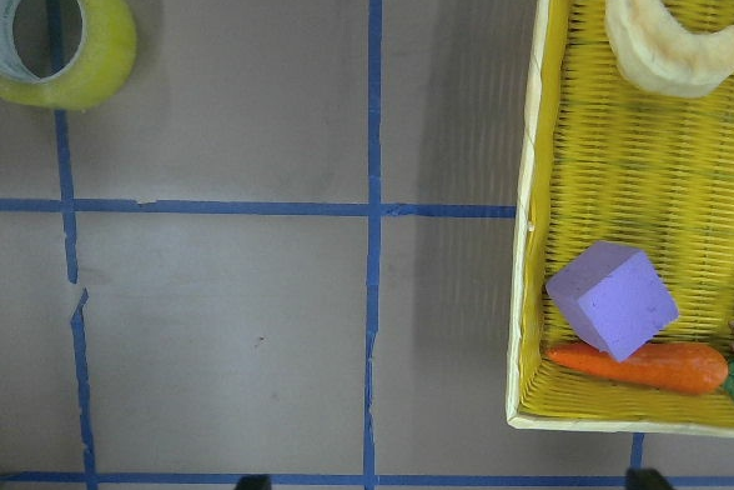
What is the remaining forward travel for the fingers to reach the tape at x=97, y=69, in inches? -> Approximately 10.9 in.
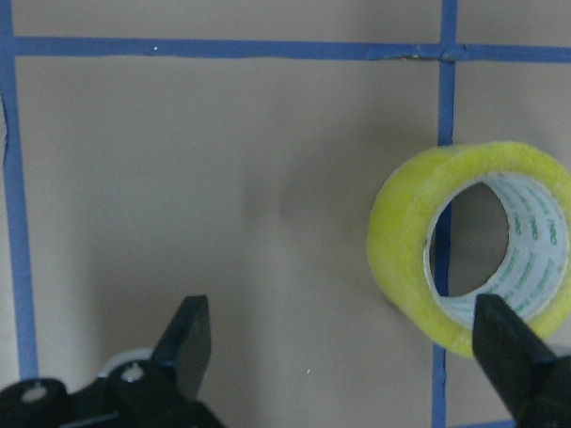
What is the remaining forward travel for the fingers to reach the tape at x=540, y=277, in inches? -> Approximately 3.0 in.
